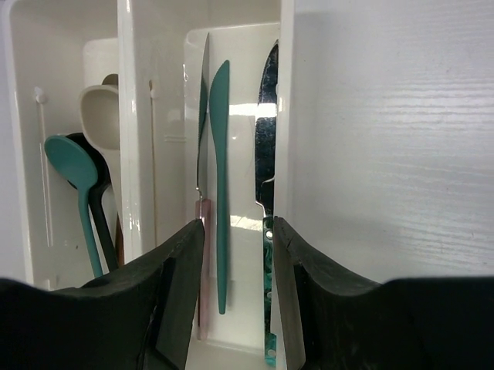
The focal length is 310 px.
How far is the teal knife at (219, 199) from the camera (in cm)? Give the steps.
Actual size ≈ 18.6 cm
Edge pixels: (219, 67), (219, 313)
Apparent size = 313 - 67 = 246 px
Depth = focal length × actual size / apparent size = 310 × 18.6 / 246 = 23.4 cm
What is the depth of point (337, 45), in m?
0.198
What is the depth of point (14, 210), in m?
0.303
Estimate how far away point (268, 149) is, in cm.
21.4
